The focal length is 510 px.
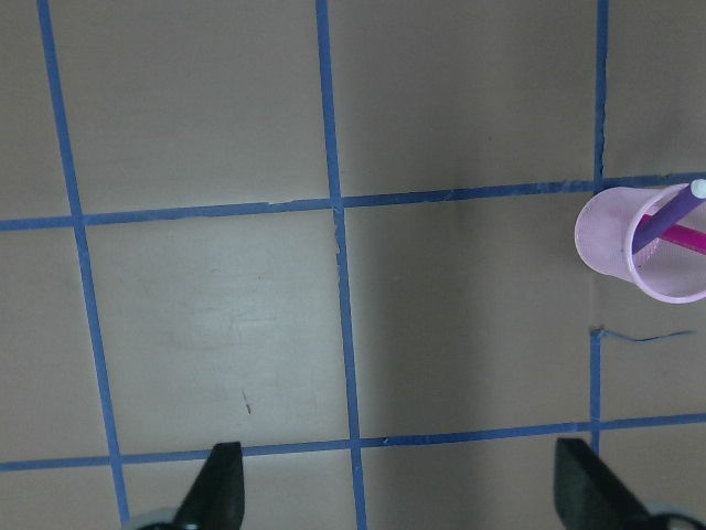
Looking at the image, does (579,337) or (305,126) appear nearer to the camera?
(305,126)

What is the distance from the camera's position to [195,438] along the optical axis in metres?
0.512

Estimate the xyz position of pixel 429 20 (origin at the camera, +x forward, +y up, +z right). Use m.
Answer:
(0.445, 0.215, 0.064)

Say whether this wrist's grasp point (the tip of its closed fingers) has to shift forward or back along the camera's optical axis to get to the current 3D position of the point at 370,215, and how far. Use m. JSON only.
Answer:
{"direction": "forward", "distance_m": 0.315}

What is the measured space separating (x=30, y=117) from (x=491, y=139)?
41.6cm

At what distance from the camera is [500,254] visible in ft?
1.581

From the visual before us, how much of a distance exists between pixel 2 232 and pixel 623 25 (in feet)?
1.944

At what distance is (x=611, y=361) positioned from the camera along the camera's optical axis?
50.0 cm

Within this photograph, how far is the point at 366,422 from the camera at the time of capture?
51.0 centimetres

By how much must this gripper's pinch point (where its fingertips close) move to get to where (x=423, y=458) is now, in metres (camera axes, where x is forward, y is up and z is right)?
(0.357, -0.136, 0.055)

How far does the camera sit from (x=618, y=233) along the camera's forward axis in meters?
0.396

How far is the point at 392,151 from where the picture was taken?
0.465m

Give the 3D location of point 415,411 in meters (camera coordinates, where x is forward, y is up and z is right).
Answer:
(0.509, -0.143, 0.059)

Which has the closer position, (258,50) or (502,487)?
(258,50)

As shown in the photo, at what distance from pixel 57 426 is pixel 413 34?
50.6 centimetres

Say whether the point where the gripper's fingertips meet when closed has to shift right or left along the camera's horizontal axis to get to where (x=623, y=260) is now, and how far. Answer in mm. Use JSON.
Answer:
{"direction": "right", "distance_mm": 193}

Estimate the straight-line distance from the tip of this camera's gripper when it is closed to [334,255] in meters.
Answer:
0.330

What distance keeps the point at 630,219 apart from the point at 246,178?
0.321 metres

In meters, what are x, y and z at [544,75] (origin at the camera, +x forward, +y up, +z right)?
(0.454, 0.170, 0.167)

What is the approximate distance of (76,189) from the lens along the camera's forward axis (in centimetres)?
46.9

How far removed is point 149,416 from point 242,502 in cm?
41.0

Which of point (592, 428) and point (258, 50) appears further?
point (592, 428)

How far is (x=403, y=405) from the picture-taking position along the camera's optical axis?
19.98 inches

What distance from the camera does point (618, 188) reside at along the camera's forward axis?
451 mm

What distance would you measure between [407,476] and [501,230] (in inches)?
10.42
